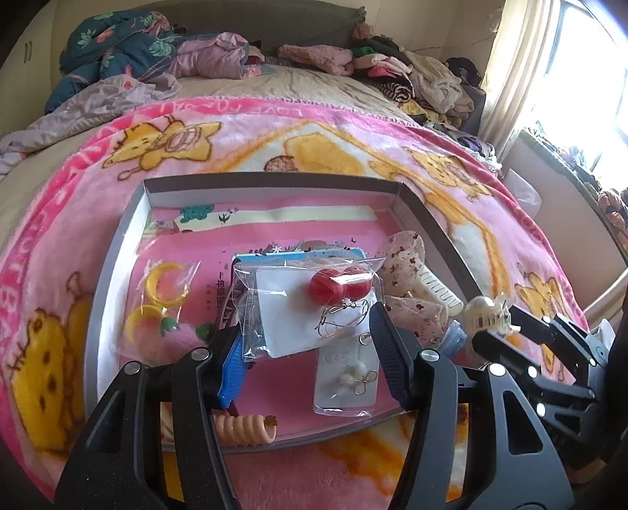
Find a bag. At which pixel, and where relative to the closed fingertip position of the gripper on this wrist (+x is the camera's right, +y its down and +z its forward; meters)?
(161, 298), offset (-0.107, -0.001, 0.013)

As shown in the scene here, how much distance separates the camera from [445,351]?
14.3cm

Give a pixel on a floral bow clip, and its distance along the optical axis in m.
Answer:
[408, 275], 0.166 m

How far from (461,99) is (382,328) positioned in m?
1.91

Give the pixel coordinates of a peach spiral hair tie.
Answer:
(247, 430)

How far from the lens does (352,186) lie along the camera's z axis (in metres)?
0.27

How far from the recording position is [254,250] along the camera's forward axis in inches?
8.31

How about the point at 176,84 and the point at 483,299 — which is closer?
the point at 483,299

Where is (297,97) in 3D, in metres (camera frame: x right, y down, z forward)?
(-0.051, -0.492, 0.669)

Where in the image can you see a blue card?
(298, 255)

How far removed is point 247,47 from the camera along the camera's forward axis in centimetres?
76.3

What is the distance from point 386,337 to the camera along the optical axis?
91 millimetres

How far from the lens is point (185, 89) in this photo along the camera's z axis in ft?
2.11

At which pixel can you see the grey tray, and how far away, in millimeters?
(118, 235), 149 millimeters

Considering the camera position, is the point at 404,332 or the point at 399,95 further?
the point at 399,95

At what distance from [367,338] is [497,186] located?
0.59 meters

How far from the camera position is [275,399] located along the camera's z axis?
0.438ft

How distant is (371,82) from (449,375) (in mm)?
1670

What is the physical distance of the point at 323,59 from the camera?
1.13 metres

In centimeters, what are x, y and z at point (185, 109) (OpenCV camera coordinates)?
(-27.8, -30.5, 40.5)

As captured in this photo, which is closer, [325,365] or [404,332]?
[404,332]

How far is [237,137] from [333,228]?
242mm
